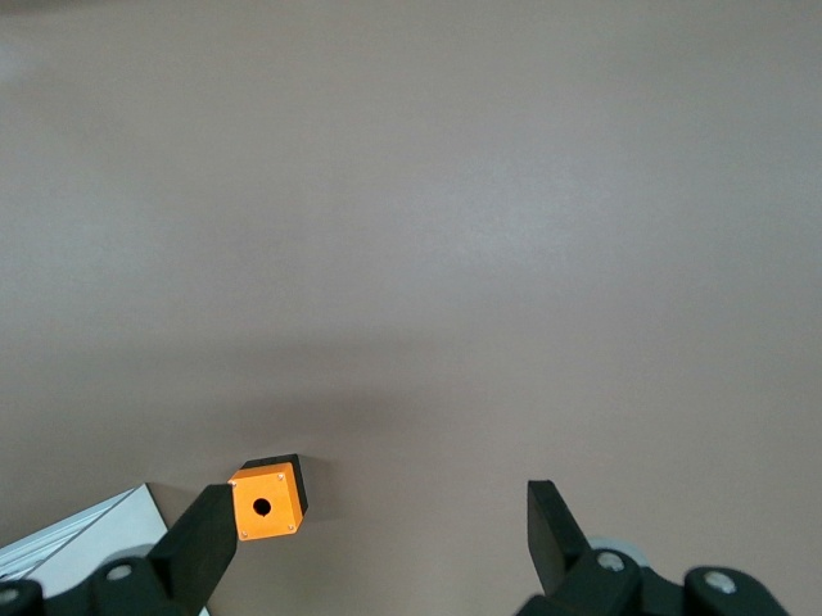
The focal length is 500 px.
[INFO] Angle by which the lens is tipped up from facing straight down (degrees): 5 degrees
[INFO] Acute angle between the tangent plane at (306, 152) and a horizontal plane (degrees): 0 degrees
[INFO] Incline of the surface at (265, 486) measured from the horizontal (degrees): 3 degrees
